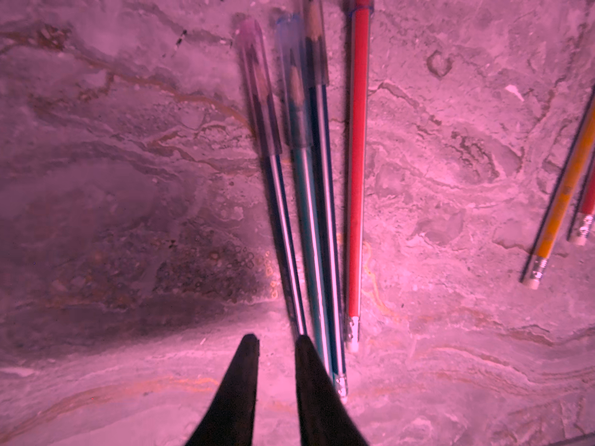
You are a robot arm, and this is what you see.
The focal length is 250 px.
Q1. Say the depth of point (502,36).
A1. 13.1 centimeters

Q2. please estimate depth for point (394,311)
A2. 14.8 centimeters

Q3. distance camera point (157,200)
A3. 9.9 centimeters

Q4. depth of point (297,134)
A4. 10.5 centimeters

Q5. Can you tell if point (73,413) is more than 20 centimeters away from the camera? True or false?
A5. false

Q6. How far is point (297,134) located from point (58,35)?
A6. 9.2 centimeters

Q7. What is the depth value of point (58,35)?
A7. 7.8 centimeters

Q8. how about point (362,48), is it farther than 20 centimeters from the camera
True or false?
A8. false

